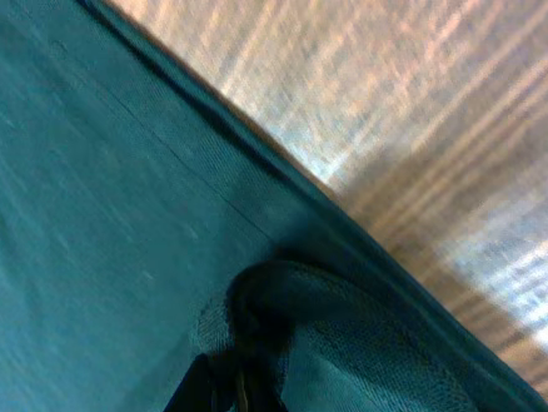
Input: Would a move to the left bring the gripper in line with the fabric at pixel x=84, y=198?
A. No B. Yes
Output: B.
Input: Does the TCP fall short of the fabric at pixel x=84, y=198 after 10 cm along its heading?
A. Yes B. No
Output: B.
